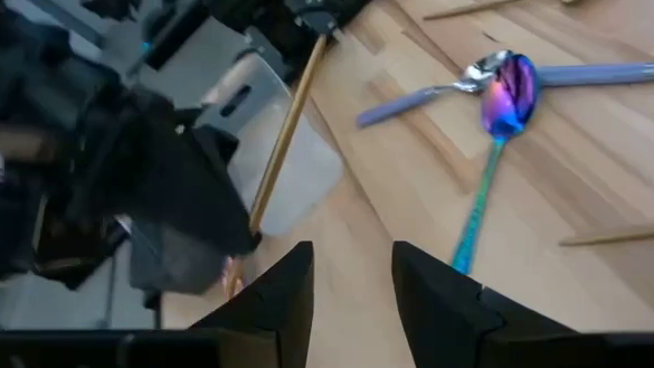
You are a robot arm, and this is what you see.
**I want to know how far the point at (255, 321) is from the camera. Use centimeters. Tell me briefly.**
From where the picture was taken, the point at (255, 321) is about 5.9 cm away.

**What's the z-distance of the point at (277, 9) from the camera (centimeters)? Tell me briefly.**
The distance between the lens and the point at (277, 9) is 48.9 cm.

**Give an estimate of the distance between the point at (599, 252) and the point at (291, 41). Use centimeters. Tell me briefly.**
The real-world distance between the point at (599, 252) and the point at (291, 41) is approximately 44.0 cm.

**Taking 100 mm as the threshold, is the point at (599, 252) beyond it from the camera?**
Yes.

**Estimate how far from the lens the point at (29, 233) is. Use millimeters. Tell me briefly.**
The range from the camera to the point at (29, 233) is 177 mm.

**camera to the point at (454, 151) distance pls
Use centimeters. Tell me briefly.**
In this image, the depth of the point at (454, 151) is roughly 32.8 cm.

